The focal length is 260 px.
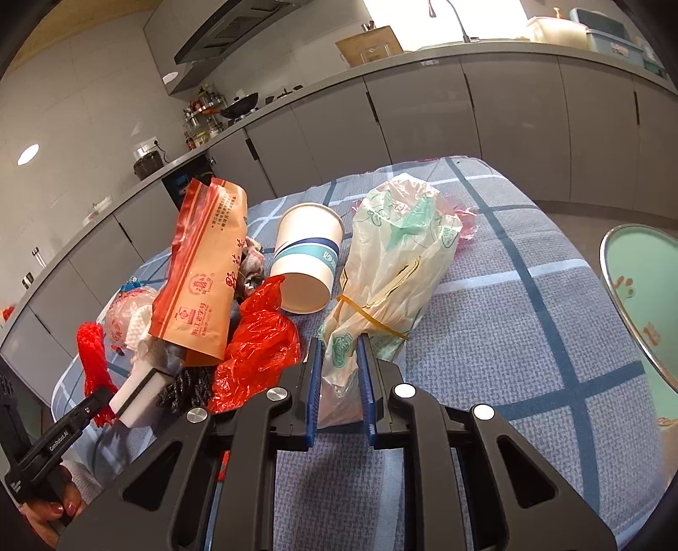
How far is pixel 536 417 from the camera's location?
92 millimetres

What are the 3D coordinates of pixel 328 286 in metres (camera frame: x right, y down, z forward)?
(-0.005, 0.006, 0.197)

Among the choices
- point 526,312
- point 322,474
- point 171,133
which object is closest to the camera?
point 322,474

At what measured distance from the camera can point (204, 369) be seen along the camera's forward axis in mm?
162

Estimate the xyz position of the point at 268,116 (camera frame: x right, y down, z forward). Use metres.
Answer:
(-0.381, -0.907, 1.236)

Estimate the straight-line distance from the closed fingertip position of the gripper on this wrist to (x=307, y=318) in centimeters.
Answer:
9.6

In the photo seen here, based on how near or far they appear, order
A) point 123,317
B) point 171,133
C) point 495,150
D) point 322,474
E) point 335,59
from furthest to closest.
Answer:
point 171,133 → point 335,59 → point 495,150 → point 123,317 → point 322,474

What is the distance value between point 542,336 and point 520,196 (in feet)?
0.701

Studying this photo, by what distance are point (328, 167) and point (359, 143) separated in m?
0.243

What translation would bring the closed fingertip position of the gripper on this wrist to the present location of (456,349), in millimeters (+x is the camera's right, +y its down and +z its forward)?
(75, 9, 20)

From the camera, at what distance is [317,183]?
1434 millimetres

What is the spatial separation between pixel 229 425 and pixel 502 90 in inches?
47.05

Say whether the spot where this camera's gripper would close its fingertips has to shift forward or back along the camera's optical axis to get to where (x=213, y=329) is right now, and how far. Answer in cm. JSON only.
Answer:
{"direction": "forward", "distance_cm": 2.8}

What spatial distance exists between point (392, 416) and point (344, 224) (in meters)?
0.279

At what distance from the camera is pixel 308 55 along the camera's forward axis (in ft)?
4.341

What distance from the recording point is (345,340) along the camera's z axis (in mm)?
107

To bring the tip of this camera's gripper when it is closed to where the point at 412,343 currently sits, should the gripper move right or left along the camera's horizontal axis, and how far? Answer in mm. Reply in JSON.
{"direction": "right", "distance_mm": 50}

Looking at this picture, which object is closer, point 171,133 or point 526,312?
point 526,312

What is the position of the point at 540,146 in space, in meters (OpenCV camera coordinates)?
(0.846, -0.546, 0.728)

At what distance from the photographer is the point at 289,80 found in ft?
4.989

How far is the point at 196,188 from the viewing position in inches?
7.77

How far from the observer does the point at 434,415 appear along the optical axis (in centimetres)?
6.3

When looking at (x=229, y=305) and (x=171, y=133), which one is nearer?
(x=229, y=305)

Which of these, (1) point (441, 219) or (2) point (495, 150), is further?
(2) point (495, 150)

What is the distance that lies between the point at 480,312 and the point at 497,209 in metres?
0.149

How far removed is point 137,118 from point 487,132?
256.5 centimetres

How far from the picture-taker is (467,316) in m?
0.164
